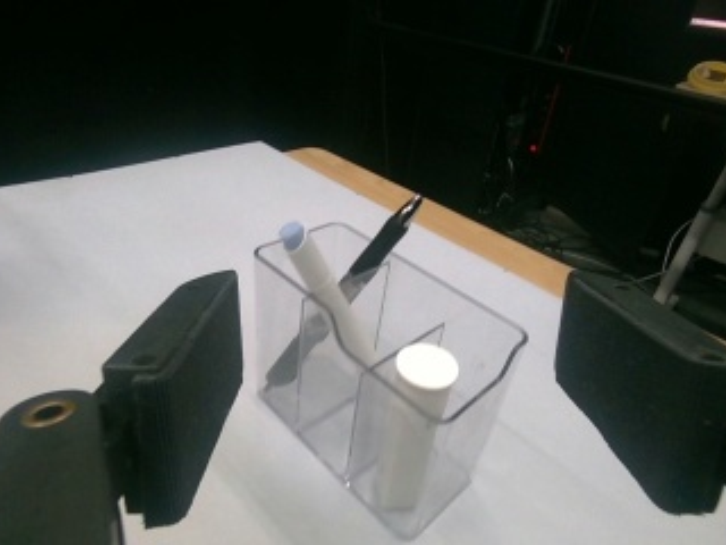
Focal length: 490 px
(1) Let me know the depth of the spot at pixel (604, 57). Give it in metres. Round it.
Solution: 1.9 m.
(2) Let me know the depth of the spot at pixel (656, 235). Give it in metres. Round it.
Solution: 1.8 m.
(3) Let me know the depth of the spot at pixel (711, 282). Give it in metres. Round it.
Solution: 1.9 m.
